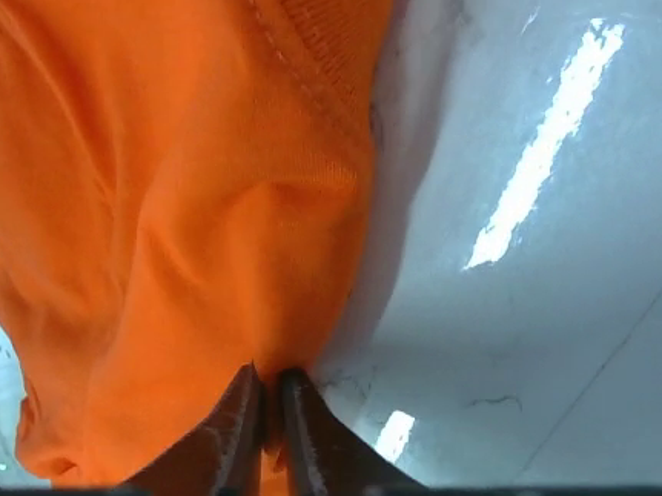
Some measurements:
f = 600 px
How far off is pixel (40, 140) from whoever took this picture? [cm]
18.9 cm
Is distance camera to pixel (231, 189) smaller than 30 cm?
yes
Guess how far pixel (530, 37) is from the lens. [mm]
100 mm
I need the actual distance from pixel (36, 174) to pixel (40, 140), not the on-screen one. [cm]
1.3 cm
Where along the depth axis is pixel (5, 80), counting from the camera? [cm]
18.1 cm
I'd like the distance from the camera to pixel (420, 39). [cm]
11.2 cm
